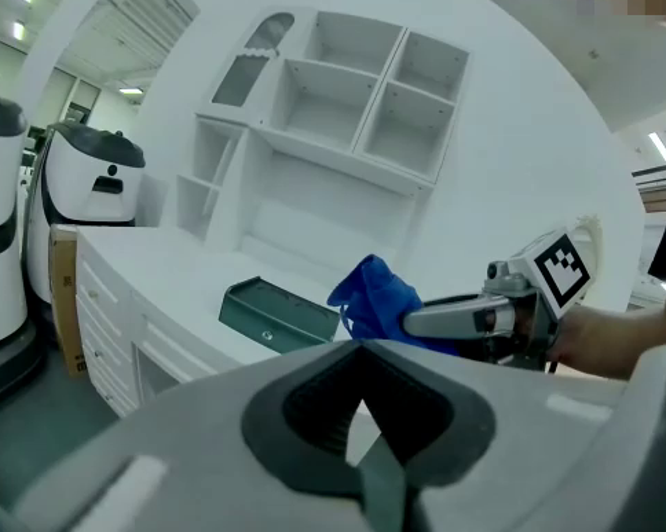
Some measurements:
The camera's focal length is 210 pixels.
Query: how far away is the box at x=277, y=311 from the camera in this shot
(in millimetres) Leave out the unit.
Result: 445
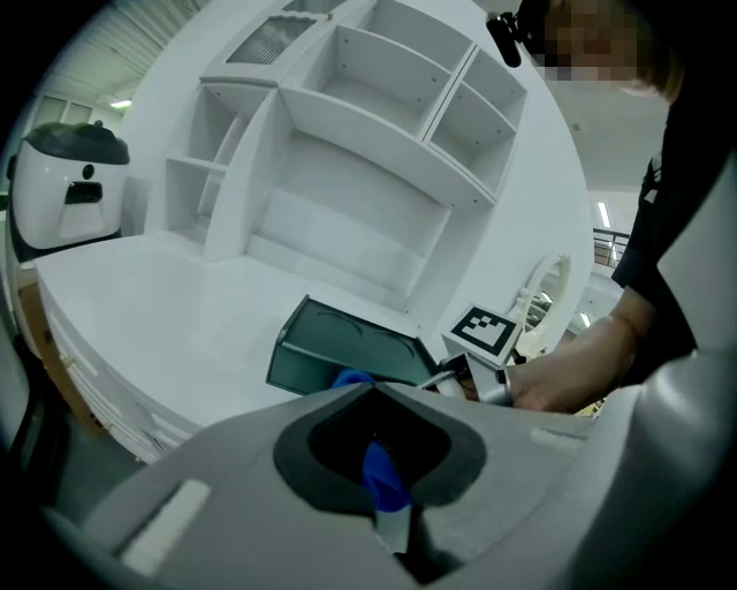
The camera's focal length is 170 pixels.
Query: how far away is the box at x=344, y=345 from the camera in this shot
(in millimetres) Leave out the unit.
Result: 235
